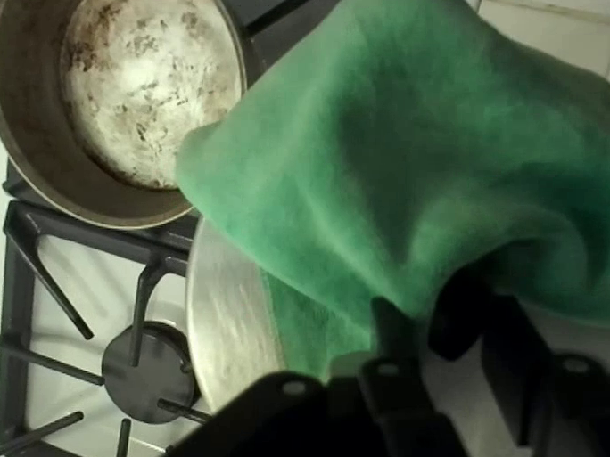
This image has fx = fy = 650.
viewer distance to the spot at pixel (247,357) (cm)	20
far object the spot at pixel (254,329) vs the spot at pixel (22,155)	spot at pixel (22,155)
the spot at pixel (428,195) depth from viewpoint (cm)	16
the spot at pixel (238,414) depth (from camera) (cm)	11
measured depth of the spot at pixel (164,234) (cm)	48
the spot at pixel (531,423) depth (from camera) (cm)	13
